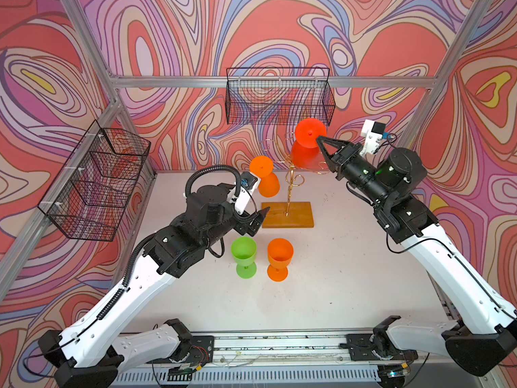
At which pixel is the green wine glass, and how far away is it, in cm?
(245, 247), 83.7 cm
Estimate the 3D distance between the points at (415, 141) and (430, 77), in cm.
26.5
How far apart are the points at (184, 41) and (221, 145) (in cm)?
44.0
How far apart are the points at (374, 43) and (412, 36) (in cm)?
11.9
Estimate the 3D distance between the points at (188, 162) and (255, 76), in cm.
53.3
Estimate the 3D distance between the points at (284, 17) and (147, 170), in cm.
88.5
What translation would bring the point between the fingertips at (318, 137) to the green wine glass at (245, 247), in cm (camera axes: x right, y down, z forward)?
-19.0, 31.4, 24.2
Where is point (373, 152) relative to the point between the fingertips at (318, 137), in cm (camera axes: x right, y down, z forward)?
11.2, 4.1, -4.2
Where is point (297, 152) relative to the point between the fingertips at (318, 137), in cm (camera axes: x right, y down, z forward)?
-3.1, 1.4, 13.0
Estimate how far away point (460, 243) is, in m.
0.832
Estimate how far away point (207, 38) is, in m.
0.844
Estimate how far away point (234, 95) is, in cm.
99.7
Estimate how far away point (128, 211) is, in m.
1.063
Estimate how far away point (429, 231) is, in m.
0.457
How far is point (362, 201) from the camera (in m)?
0.532
